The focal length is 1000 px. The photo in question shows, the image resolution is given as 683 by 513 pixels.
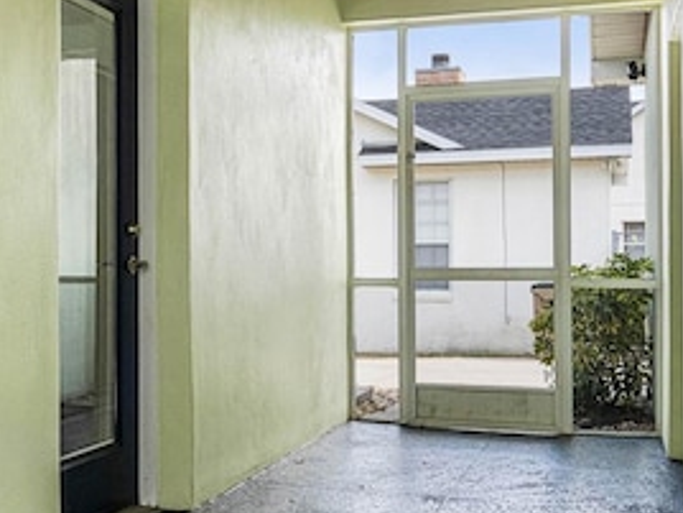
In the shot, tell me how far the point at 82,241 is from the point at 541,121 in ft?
11.2

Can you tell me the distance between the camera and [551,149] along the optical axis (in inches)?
243

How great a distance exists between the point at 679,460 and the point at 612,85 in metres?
2.49

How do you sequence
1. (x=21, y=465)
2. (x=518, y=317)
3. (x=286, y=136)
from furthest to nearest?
(x=518, y=317) → (x=286, y=136) → (x=21, y=465)

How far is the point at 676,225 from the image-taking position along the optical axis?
536 centimetres

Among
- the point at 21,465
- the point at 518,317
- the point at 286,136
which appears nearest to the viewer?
the point at 21,465

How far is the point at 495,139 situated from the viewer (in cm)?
633

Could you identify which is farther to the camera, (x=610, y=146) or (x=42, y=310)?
(x=610, y=146)

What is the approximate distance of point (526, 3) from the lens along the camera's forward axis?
6.16 metres

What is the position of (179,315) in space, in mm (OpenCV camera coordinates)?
(-651, 235, 3971)

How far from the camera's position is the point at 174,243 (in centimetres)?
397

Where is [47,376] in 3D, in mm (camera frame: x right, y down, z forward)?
(-889, 362, 2945)

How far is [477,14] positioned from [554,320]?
1907 mm

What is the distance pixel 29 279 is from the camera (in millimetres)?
2853

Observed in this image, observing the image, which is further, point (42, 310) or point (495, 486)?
point (495, 486)

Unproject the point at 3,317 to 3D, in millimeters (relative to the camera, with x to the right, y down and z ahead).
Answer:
(-946, 171, 2723)

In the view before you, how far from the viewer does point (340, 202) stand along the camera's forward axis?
6.38 meters

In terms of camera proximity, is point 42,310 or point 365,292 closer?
point 42,310

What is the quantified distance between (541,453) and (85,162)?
303 centimetres

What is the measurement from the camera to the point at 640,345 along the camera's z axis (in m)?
6.28

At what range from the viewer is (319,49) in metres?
5.98

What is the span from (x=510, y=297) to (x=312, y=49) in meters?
1.94

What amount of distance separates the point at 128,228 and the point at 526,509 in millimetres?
1957
